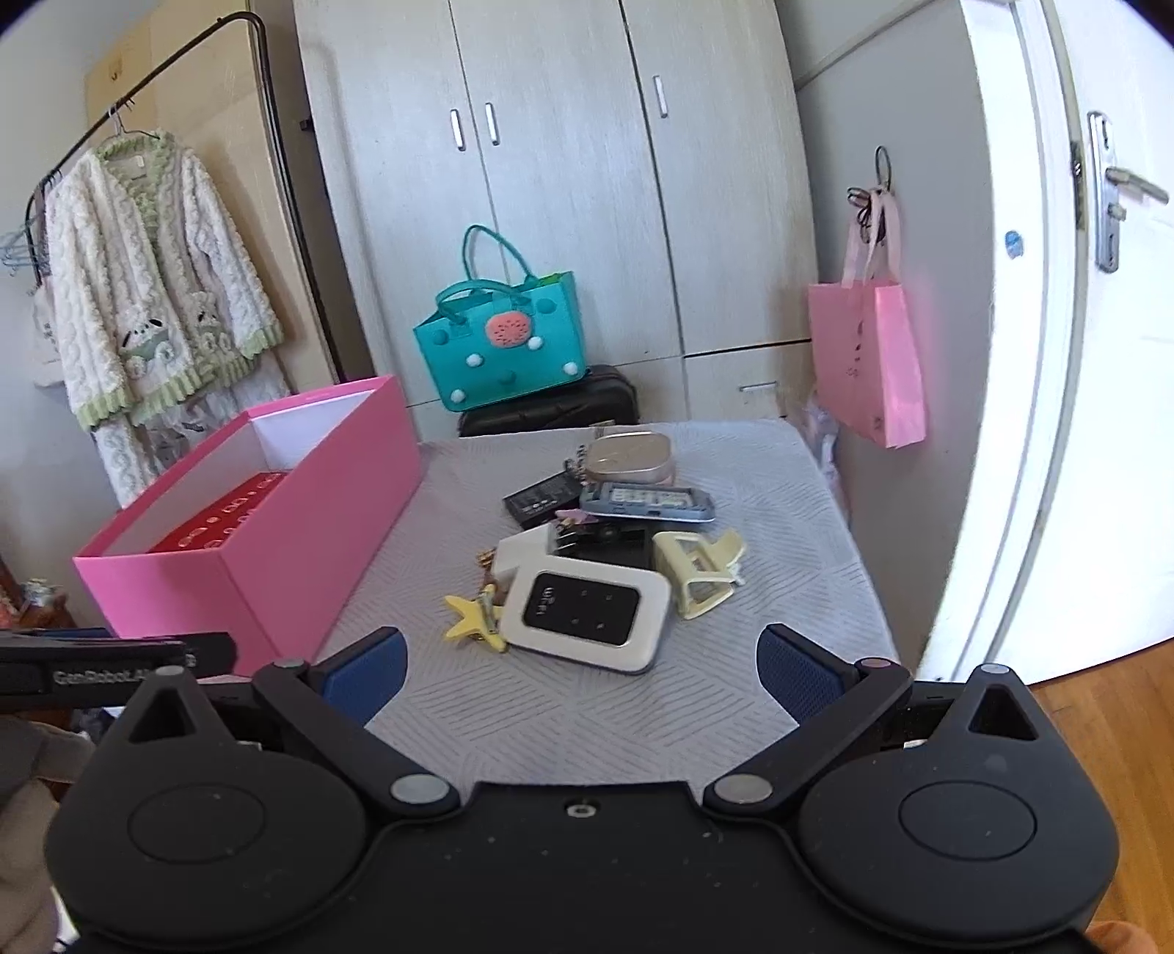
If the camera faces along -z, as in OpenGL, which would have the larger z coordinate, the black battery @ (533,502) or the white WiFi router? the white WiFi router
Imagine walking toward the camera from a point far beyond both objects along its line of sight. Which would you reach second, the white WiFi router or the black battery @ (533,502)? the white WiFi router
